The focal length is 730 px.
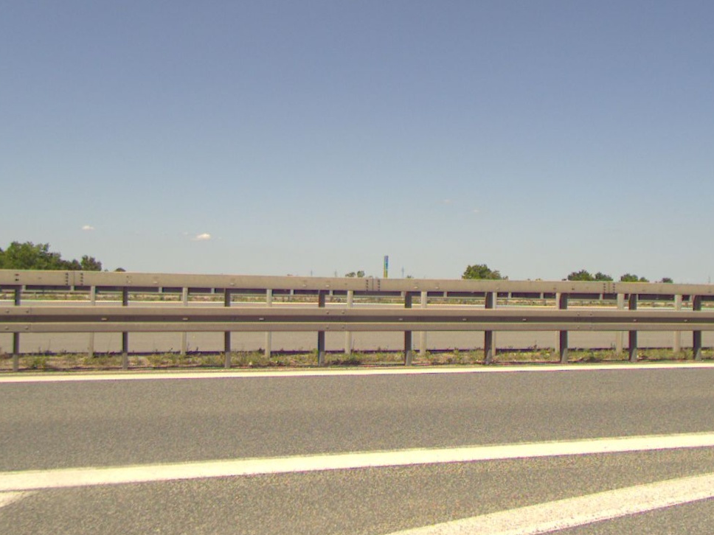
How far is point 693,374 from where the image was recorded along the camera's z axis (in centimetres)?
950

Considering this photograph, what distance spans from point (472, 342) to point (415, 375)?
4.93 m

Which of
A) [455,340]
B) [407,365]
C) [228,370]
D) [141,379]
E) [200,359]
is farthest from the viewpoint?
[455,340]

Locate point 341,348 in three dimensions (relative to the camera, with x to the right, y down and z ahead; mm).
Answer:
(-257, 1264, 11762)

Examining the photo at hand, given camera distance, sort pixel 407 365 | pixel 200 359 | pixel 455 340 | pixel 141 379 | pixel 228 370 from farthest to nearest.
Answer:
pixel 455 340, pixel 200 359, pixel 407 365, pixel 228 370, pixel 141 379

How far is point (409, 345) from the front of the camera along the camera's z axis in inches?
505

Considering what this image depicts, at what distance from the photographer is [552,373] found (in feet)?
30.0

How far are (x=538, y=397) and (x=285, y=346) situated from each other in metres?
5.40

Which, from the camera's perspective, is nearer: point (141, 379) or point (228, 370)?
point (141, 379)

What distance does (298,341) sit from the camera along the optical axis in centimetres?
1361

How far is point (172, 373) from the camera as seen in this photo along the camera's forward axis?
8.23 meters

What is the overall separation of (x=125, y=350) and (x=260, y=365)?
2.80 meters

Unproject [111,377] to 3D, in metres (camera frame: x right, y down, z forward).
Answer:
(-2.66, 1.14, 7.75)

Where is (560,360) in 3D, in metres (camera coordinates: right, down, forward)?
(2.82, 1.25, 10.28)

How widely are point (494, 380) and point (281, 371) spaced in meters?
2.49

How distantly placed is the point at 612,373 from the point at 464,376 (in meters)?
1.95

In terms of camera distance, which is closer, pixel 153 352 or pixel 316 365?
pixel 316 365

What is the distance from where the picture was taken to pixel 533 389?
7838 millimetres

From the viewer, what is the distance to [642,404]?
284 inches

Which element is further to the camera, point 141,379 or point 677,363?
point 677,363

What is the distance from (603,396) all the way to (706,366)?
3.49m

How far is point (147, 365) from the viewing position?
920 cm

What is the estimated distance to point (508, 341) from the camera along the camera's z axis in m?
14.8
